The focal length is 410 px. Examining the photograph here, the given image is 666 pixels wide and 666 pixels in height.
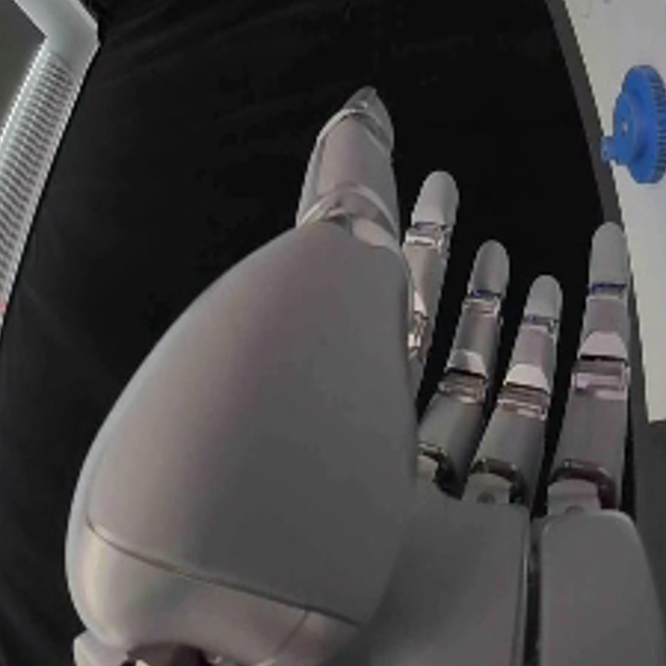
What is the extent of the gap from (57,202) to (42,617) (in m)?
1.070

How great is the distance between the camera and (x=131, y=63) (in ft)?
3.880

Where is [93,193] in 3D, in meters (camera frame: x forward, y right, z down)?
(1.088, -0.766, -0.329)

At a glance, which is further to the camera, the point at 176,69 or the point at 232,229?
the point at 176,69

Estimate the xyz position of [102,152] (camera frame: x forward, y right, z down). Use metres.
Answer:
(1.123, -0.774, -0.457)

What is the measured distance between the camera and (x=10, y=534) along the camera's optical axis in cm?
93.9

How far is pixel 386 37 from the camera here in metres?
0.809

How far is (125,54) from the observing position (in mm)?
1214

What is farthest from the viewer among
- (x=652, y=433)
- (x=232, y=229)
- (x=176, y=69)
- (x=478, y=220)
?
(x=176, y=69)

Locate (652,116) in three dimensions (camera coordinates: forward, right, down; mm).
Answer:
(165, 180, -85)

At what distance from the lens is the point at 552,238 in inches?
24.22

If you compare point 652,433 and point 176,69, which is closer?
point 652,433

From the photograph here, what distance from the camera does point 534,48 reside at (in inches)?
26.69

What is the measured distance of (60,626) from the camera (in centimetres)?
82.4

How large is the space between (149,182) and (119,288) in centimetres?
25.5

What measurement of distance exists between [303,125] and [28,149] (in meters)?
1.121

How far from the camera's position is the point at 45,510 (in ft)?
2.966

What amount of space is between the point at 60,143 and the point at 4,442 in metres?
0.918

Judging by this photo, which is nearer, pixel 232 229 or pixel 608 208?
pixel 608 208

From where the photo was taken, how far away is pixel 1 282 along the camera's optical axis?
1114 millimetres

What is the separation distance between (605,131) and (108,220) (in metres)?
1.177

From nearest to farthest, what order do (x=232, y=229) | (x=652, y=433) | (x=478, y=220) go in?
(x=652, y=433)
(x=478, y=220)
(x=232, y=229)

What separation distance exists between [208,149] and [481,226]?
68.3cm
